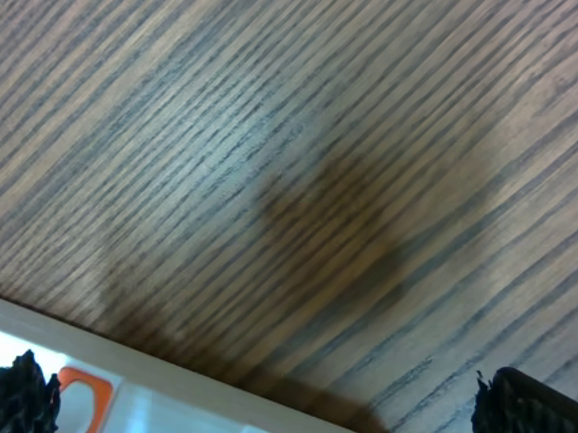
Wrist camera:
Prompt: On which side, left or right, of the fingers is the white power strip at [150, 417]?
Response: left

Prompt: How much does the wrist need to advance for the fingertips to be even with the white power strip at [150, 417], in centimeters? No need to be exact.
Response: 1 centimeter

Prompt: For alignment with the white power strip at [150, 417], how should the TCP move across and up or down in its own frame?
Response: 0.033 m left; 0.021 m down

